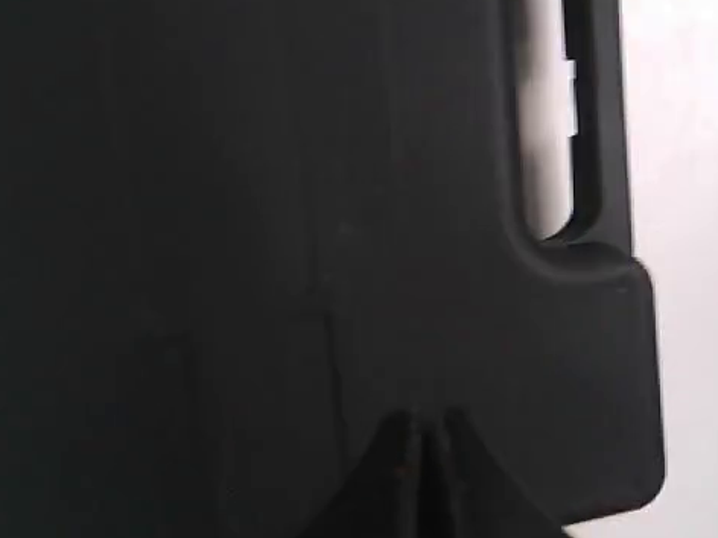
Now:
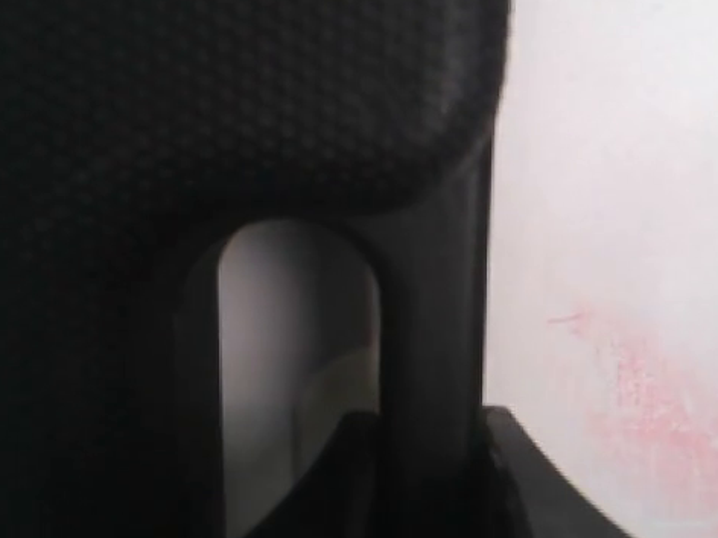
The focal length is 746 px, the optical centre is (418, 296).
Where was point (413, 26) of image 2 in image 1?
out of view
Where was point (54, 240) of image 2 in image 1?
out of view
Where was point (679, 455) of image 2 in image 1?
out of view
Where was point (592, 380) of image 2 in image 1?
out of view
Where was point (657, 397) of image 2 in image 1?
out of view
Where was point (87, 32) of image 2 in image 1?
out of view
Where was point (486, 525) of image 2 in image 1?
on the gripper
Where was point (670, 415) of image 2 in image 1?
out of view
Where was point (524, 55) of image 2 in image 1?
out of view
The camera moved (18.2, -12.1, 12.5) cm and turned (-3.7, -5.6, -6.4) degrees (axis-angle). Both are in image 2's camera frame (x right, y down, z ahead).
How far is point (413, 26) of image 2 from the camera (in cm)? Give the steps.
Match in image 1: out of view, so can't triangulate
Estimated depth ≈ 6.6 cm
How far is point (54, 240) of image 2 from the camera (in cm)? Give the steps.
Match in image 1: out of view, so can't triangulate
Estimated depth ≈ 6.8 cm
